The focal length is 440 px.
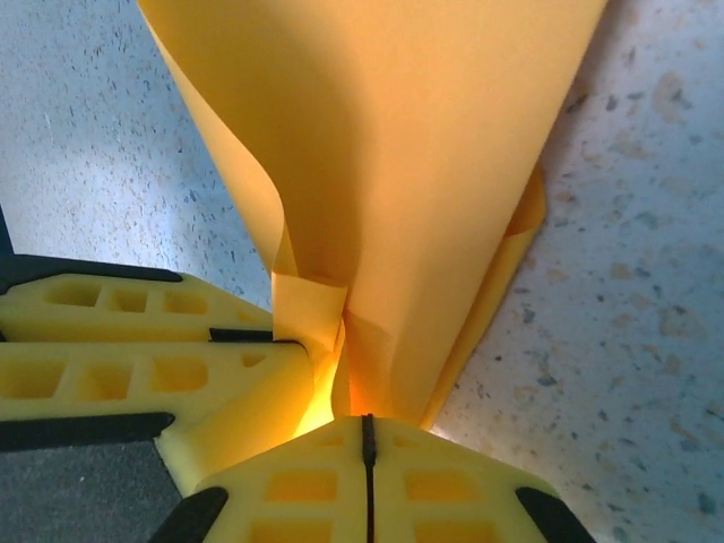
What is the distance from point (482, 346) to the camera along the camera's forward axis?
0.084m

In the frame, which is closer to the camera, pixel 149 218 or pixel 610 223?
pixel 610 223

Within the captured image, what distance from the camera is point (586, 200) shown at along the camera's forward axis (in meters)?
0.065

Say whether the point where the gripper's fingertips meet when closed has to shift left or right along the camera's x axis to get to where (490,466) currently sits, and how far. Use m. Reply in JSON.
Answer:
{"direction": "right", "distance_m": 0.018}

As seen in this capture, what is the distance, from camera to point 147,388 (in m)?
0.076

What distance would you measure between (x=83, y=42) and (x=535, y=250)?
0.222m

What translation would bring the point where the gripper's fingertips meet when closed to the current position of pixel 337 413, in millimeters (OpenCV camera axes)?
(-7, -4, 7)

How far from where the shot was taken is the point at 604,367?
68 mm

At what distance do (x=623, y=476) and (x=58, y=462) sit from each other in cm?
8.6

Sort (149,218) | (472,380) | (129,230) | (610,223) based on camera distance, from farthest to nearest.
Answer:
(129,230) → (149,218) → (472,380) → (610,223)

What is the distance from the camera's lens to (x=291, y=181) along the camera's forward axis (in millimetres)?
94

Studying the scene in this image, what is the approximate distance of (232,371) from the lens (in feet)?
0.282

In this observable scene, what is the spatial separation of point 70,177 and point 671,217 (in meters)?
0.306

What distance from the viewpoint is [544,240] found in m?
0.070

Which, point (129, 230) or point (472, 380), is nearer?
point (472, 380)

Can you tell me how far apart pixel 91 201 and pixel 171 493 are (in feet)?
0.747

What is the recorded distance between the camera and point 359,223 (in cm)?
9.0

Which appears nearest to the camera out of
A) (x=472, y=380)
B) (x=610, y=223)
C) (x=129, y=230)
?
(x=610, y=223)

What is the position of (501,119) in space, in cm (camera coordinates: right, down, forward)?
(2.0, -2.3, 6.6)

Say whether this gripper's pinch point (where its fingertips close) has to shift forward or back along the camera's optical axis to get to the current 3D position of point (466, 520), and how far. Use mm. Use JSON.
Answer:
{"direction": "back", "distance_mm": 36}

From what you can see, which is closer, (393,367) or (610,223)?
(610,223)

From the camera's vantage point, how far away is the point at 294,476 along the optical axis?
7.0 cm

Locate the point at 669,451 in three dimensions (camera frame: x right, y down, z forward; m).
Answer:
(0.045, 0.026, 0.065)

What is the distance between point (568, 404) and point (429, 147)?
0.049 meters

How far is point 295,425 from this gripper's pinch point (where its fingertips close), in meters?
0.017

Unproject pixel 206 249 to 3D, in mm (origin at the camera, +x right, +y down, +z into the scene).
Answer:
(-56, -10, 158)

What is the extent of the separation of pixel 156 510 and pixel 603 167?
0.087 m
